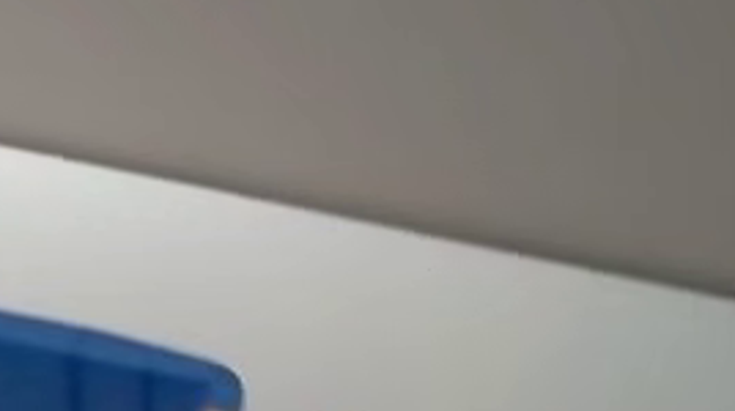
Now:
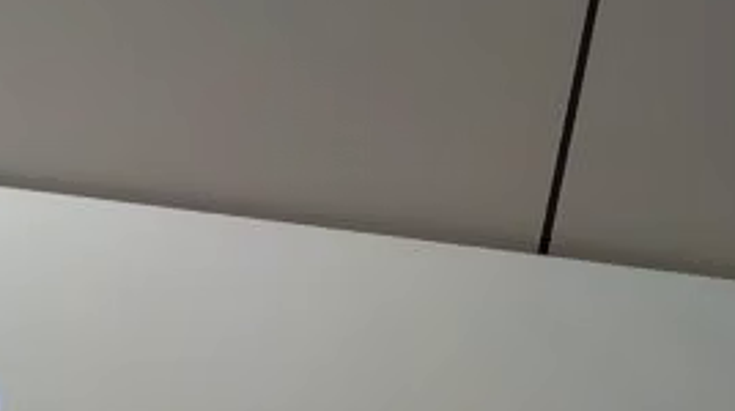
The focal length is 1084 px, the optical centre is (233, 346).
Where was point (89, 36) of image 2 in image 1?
[312, 54]
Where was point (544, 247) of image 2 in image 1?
out of view
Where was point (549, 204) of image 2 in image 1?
out of view
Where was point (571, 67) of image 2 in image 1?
out of view
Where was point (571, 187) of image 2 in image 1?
out of view
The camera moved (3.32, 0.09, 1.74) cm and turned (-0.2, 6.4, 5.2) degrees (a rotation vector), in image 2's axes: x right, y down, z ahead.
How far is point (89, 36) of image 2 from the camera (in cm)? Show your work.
In image 1: (312, 54)
Lens distortion: small
With the camera's turn undone = (312, 54) rotated by (0.2, -6.4, -5.2) degrees = (164, 50)
Shift in x = 164 − 89 = 75 px
Pixels from centre = 164 − 233 = -69 px
Depth = (focal length × move right − pixels from centre × move ahead) / shift = (1084 × 3.32 − (-69) × 1.74) / 75 = (3598.88 − (-120.06)) / 75 = 3718.94 / 75 = 49.6 cm
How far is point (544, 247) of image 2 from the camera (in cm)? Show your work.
In image 1: out of view, so can't triangulate
Depth by eye ≈ 50.8 cm
